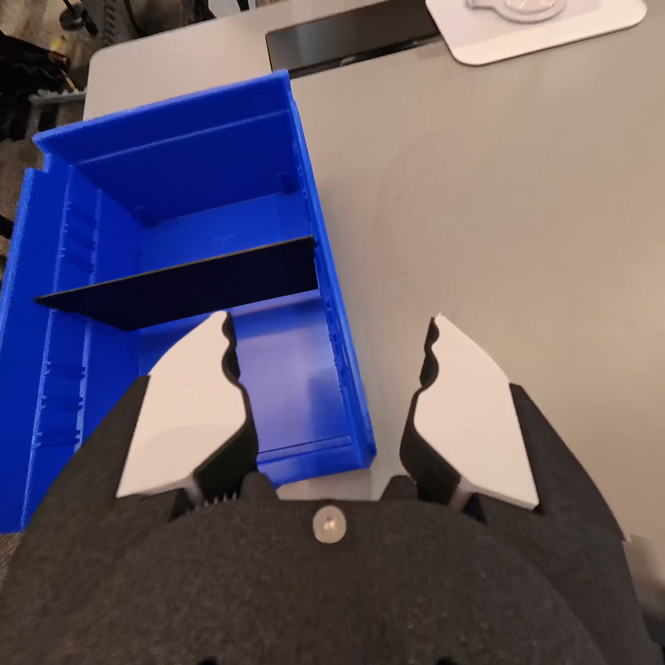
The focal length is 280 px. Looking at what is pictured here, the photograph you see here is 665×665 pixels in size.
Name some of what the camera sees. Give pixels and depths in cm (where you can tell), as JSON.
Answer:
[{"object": "black inlay", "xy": [352, 39], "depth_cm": 37.6}, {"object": "blue bin", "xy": [324, 273]}, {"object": "black divider", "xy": [187, 284], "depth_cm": 20.8}]

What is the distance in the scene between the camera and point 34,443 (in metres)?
0.17

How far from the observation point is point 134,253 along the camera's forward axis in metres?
0.29

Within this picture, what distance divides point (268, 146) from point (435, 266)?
194mm

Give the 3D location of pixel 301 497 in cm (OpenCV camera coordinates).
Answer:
(-2.4, 13.0, 22.0)

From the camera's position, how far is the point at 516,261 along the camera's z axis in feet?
0.85

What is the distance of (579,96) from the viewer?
307 mm

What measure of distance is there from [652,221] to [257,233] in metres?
0.38

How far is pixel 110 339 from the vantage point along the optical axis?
242mm

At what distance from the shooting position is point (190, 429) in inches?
2.74

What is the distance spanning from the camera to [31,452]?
0.17 meters

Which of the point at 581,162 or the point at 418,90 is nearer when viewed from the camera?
the point at 581,162

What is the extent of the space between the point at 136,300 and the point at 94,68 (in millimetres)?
471

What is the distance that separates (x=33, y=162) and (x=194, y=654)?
2385 millimetres

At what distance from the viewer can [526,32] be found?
34.0 centimetres

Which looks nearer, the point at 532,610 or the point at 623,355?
the point at 532,610

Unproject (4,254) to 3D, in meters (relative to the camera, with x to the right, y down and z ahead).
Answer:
(-1.593, -0.381, 1.356)

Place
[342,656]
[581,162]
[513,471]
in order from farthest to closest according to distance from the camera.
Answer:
[581,162]
[513,471]
[342,656]
